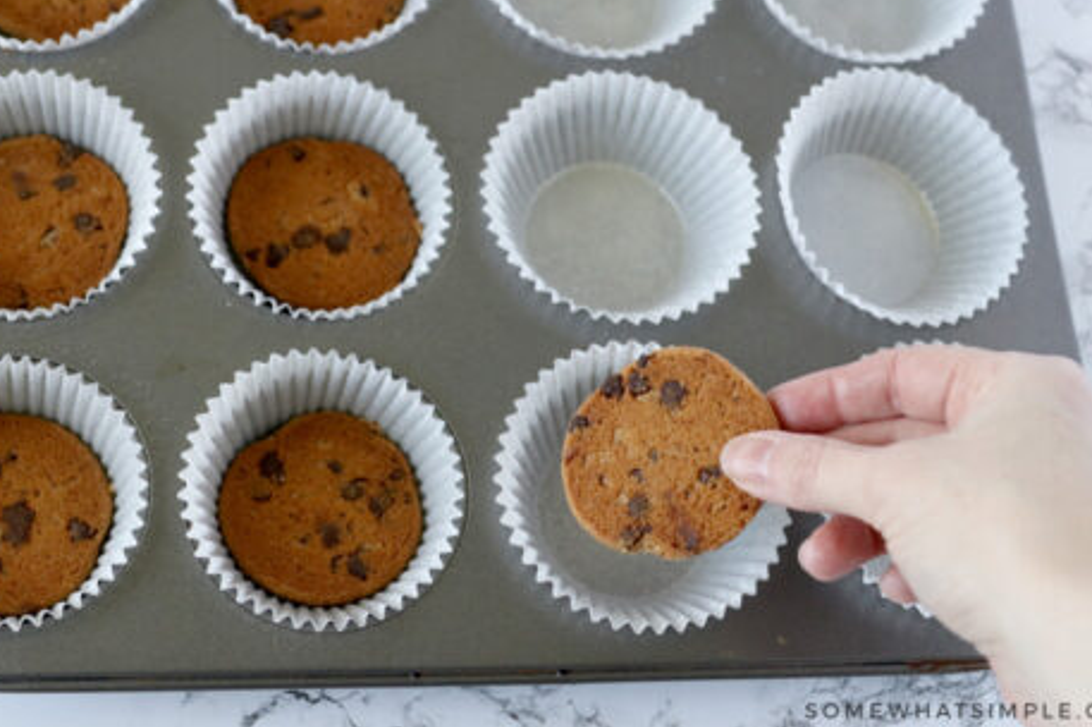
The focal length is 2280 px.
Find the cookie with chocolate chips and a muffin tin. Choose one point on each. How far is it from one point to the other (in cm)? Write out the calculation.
Cookie with chocolate chips: pixel (663, 453), depth ≈ 56.5 cm
Muffin tin: pixel (414, 333), depth ≈ 59.3 cm
Difference across the image ≈ 6.8 cm
Depth difference = 59.3 - 56.5 = 2.8 cm
Total distance = √(difference across the image² + depth difference²) = √(6.8² + 2.8²) = 7.4 cm
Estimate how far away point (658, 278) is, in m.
0.644
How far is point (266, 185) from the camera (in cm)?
62.9
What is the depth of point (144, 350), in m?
0.585
